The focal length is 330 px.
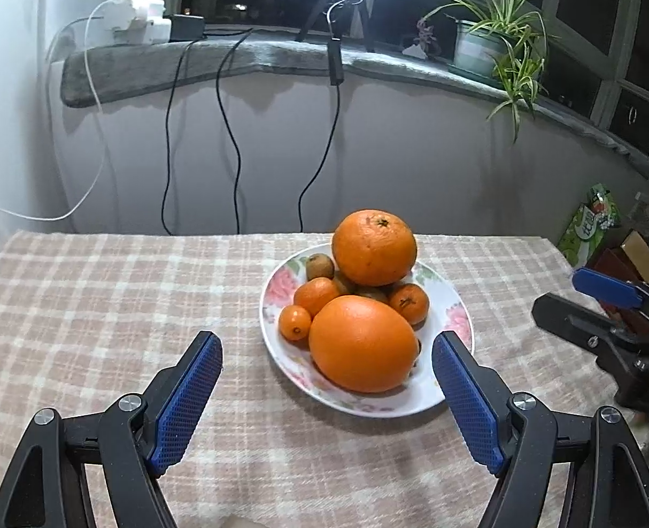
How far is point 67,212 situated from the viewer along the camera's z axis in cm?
45.4

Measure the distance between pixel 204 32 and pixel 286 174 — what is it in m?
0.281

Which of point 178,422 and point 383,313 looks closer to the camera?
point 178,422

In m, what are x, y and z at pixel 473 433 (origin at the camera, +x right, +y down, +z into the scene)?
(0.042, 0.048, 0.077)

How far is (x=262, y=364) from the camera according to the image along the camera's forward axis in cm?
24.6

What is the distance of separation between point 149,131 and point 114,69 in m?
0.115

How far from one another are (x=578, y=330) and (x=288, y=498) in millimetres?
187

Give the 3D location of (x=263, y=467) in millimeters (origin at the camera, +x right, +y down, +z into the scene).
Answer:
(-40, 133, 183)

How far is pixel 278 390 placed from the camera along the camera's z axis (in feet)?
0.759

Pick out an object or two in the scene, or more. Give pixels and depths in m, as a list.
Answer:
- green packet [593,224]: 0.652 m
- checked table [93,310]: 0.245 m
- flowered white plate [457,320]: 0.271 m
- potted plant [494,42]: 0.442 m

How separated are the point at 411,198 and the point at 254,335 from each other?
0.433 m

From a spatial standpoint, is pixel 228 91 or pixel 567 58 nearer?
pixel 228 91

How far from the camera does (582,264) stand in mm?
697

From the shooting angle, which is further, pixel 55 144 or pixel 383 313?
pixel 55 144

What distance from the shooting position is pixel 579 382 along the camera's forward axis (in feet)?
0.833

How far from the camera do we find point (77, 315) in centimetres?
23.6

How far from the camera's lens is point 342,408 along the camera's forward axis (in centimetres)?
19.3

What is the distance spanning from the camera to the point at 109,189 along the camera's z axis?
458 mm
